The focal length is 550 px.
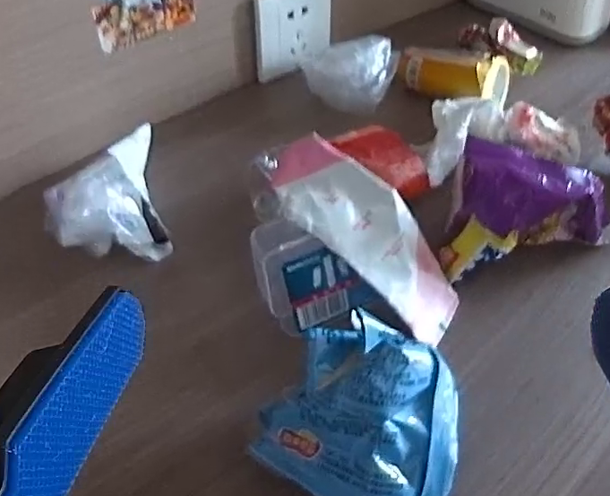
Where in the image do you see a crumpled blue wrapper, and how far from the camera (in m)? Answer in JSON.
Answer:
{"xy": [365, 426], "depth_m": 0.208}

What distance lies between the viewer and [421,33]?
55.5 centimetres

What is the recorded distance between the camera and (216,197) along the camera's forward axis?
38.9 centimetres

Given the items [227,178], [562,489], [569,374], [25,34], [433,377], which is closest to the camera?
[433,377]

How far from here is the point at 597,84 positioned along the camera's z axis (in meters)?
0.479

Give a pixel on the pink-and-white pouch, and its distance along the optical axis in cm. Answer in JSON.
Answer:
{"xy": [361, 224], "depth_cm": 28.6}

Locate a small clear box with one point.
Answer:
(303, 278)

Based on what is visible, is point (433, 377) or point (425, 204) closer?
point (433, 377)

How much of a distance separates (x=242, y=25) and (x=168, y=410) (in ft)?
1.064

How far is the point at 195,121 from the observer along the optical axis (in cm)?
45.2

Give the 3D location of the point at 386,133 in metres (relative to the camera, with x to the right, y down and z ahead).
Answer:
(0.055, -0.077, 0.362)

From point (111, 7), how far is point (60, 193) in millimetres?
146

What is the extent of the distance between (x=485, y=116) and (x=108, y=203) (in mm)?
256

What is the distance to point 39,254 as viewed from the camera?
0.353 m

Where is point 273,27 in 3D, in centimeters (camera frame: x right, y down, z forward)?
(-3.0, -19.1, 45.5)

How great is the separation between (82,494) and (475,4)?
631 mm

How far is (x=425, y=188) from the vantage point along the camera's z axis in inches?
14.10

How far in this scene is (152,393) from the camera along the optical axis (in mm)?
285

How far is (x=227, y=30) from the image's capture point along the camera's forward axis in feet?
1.445

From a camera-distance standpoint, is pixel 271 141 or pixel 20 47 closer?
pixel 20 47
